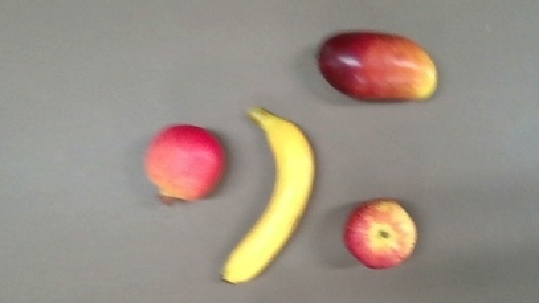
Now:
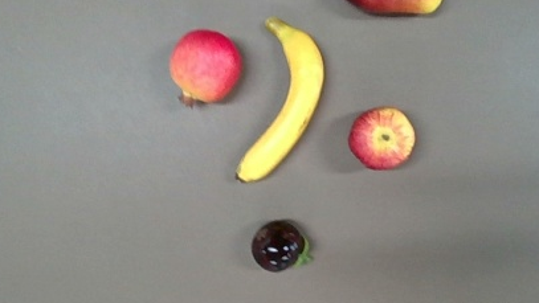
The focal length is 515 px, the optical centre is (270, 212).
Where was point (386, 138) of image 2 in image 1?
[384, 235]
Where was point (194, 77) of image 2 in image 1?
[172, 176]
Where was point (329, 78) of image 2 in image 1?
[319, 168]
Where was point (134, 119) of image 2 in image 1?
[109, 218]
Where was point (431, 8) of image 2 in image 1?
[424, 93]
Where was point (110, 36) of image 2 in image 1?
[82, 131]
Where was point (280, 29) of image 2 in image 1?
[264, 119]
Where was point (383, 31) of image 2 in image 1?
[374, 117]
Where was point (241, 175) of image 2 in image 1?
[227, 276]
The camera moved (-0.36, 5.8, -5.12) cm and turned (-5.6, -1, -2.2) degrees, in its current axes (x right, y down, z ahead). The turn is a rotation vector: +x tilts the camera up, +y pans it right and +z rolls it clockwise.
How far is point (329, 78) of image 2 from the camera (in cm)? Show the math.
Same point in image 1: (319, 168)
Lens distortion: small
With the camera's turn undone = (319, 168) rotated by (5.6, 1, 2.2) degrees = (331, 119)
Shift in y = 119 - 78 = 41 px
Pixels from centre = 119 - 212 = -93 px
Depth = (focal length × move down - pixels from centre × move ahead) / shift = (515 × 5.8 - (-93) × (-5.12)) / 41 = (2987 - 476.16) / 41 = 2510.84 / 41 = 61.2 cm
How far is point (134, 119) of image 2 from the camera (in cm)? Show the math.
Same point in image 1: (109, 218)
Lens distortion: small
With the camera's turn undone = (109, 218) rotated by (5.6, 1, 2.2) degrees = (119, 162)
Shift in y = 162 - 119 = 43 px
Pixels from centre = 162 - 212 = -50 px
Depth = (focal length × move down - pixels from centre × move ahead) / shift = (515 × 5.8 - (-50) × (-5.12)) / 43 = (2987 - 256) / 43 = 2731 / 43 = 63.5 cm
